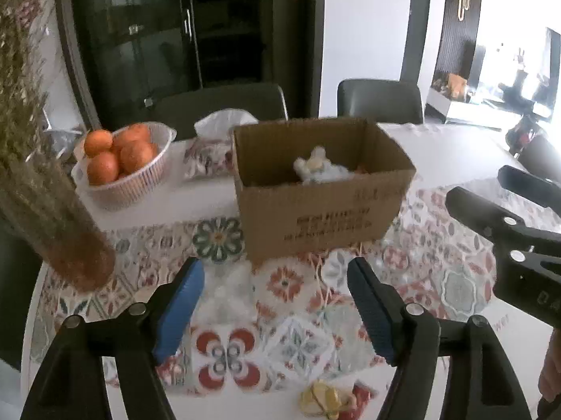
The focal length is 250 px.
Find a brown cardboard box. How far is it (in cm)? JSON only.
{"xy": [288, 216], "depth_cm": 29.7}
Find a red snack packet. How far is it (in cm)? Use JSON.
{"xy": [365, 393], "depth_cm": 20.3}
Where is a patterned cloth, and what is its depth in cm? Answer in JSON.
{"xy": [279, 324], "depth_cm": 29.3}
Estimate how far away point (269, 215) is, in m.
0.290
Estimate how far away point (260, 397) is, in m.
0.220
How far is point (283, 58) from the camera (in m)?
1.454
